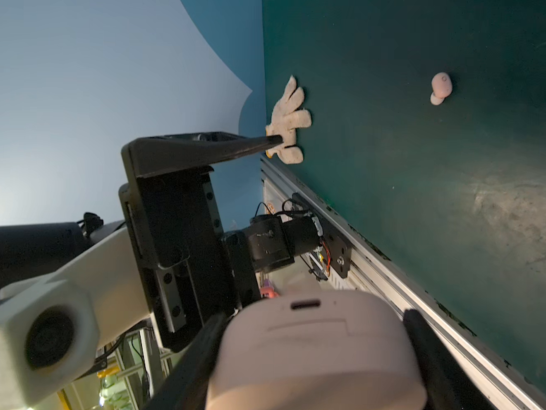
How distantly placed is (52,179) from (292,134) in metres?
0.509

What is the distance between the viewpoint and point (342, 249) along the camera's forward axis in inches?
18.31

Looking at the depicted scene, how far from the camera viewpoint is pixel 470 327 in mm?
281

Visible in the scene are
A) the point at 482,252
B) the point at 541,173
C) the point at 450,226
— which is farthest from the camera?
the point at 450,226

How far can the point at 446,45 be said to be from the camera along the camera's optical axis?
0.224 m

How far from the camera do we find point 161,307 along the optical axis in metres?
0.171

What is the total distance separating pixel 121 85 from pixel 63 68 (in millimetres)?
94

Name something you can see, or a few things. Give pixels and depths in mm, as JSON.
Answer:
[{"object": "pale pink charging case", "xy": [312, 362], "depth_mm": 71}]

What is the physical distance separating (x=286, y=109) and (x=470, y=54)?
366 mm

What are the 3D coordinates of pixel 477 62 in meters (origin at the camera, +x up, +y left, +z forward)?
(0.112, -0.174, 0.204)

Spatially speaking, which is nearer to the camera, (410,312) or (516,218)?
(410,312)

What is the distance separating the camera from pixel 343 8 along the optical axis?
0.338m

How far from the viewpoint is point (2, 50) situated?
0.515 metres

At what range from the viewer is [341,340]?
7.3cm

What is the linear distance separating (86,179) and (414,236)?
2.200 feet

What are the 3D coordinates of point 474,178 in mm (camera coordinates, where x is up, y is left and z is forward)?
(23, -185, 233)

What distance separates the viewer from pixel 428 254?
307 millimetres

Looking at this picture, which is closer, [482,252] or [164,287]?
[164,287]
